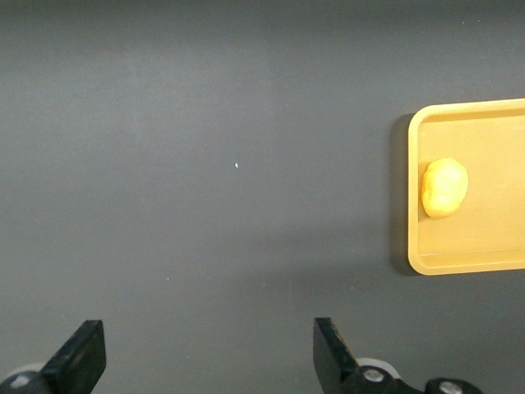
[request] I want to know how far the potato at (445,185) is from the tray at (488,232). Use cm. Roughly is fine. Digits only.
[reply] 14
[request] What's the span of the potato at (445,185) along its longest direction? Use cm. Roughly is fine. Digits only.
[reply] 9
